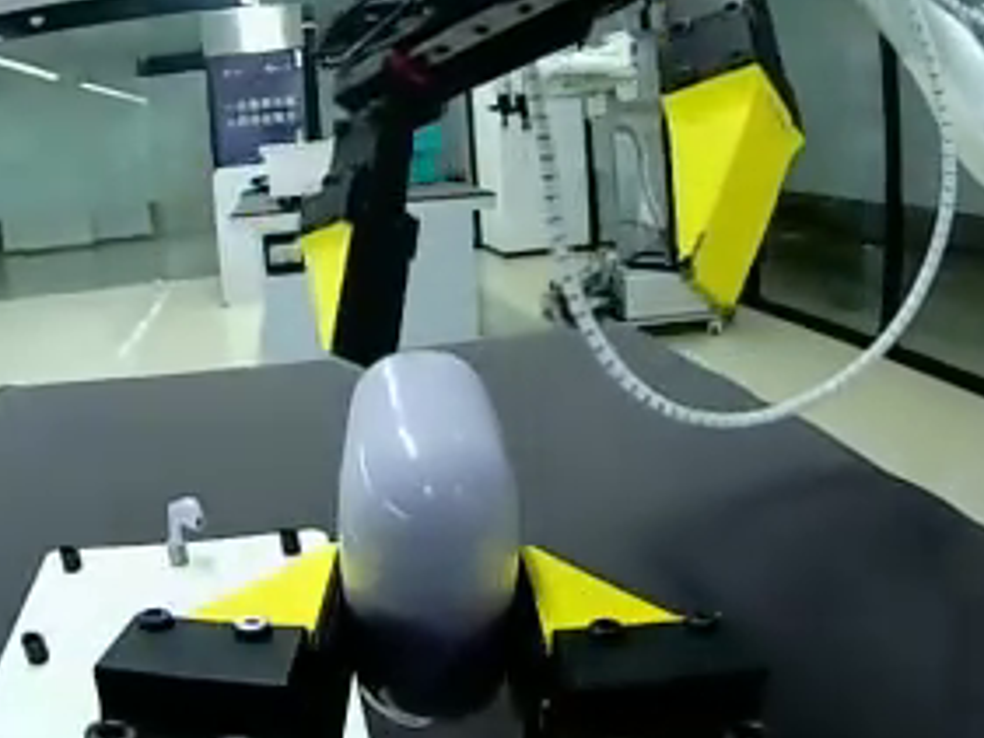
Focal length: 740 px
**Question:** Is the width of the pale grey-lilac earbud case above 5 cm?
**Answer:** No

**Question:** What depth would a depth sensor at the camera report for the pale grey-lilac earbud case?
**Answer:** 9.2 cm

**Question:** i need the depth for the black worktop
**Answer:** 24.4 cm

